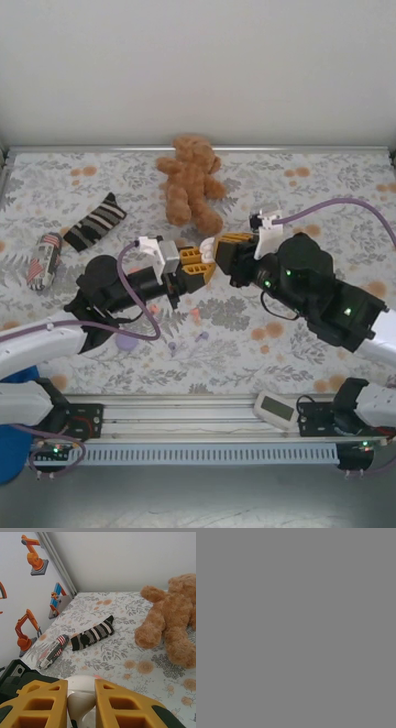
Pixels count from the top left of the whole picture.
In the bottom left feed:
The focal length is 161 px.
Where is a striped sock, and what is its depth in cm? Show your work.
Position in the image: (92, 634)
Endpoints: (72, 647), (111, 625)
Size in pixels = √((111 − 72)² + (647 − 625)²) = 45 px
Physical size ≈ 16.4 cm
Depth = focal length × physical size / size in pixels = 161 × 16.4 / 45 = 58.7 cm
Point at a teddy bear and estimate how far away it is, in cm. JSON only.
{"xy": [174, 622], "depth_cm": 41.0}
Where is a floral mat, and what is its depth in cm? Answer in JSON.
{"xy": [121, 650], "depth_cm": 49.8}
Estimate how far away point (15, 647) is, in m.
0.753
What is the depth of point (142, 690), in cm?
38.8
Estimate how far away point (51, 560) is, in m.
0.823
